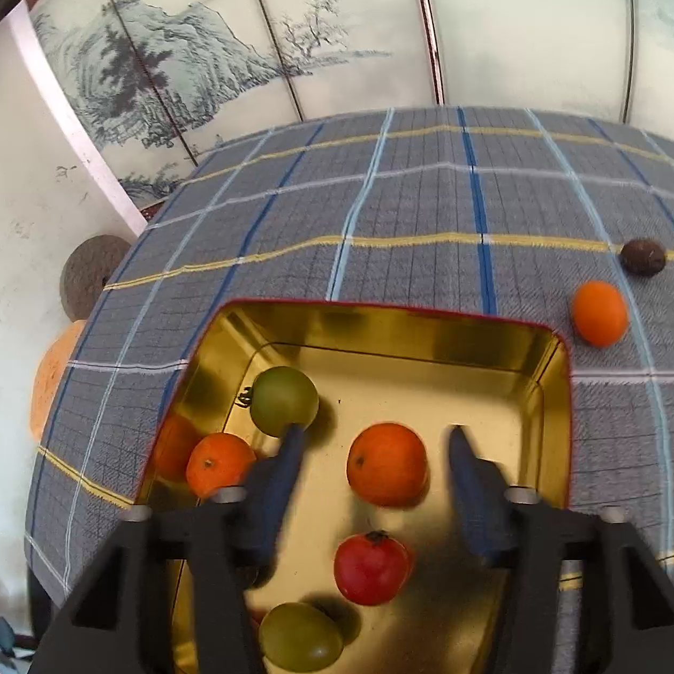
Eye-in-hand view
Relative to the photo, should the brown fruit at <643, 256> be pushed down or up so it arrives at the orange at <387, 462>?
down
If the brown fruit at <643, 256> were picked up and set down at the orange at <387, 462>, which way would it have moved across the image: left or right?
left
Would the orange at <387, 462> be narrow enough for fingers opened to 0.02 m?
no
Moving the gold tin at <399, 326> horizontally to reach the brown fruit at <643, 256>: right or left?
right
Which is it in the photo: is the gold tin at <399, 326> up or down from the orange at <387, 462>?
up
